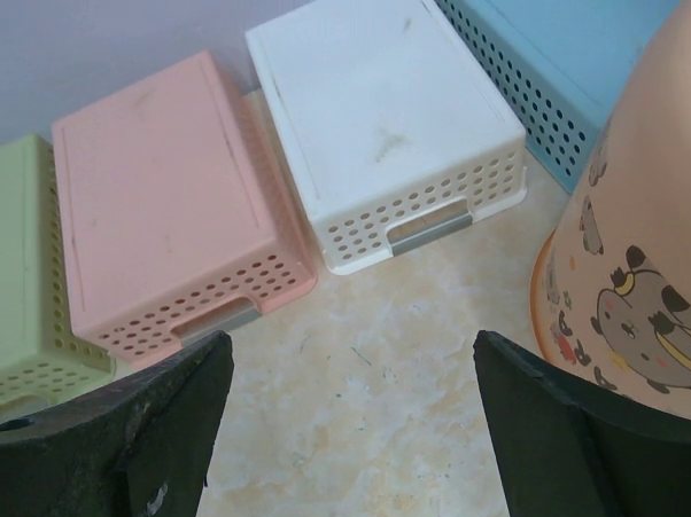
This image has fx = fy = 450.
Distance from the jaw tips to the pink box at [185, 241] along the approach axis? Use a full sentence. The fingertips would come level with the pink box after a forward move of 19.0 centimetres.
Do I correct left or right to get aligned with the blue container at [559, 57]? Use a full sentence. Compared with the jaws, the blue container is off to the right.
How far ahead, along the approach direction, is the green basket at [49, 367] from the gripper fingers? Use a full sentence. The axial distance from the jaws to the green basket is 11.1 centimetres.
What's the forward offset of the blue container from the fingertips along the tool axis? Use a full sentence. Along the tool axis, the blue container sits beyond the tool tip by 30.8 centimetres.
For alignment with the pink box, what lateral step should the arm take? Use a full sentence. The lateral move that lines the hand up with the pink box is 15.1 centimetres left.
